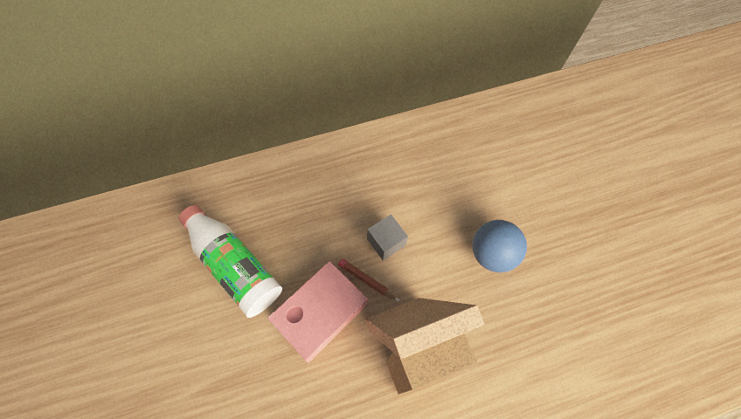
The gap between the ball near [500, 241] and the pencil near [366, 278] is 11cm.
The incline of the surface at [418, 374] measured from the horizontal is 0 deg.
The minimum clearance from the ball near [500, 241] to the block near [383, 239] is 8cm.
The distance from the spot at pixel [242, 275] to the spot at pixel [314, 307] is 9cm.
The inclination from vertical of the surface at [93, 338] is 90 deg.
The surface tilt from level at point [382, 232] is 0 deg.
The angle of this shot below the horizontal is 67 deg.
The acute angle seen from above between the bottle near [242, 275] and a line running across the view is 47 deg.
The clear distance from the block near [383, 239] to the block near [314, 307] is 5cm.
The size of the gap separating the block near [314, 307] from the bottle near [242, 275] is 2cm.
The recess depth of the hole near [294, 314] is 1cm.
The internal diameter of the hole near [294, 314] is 2cm.
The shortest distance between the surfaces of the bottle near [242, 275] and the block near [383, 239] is 13cm.
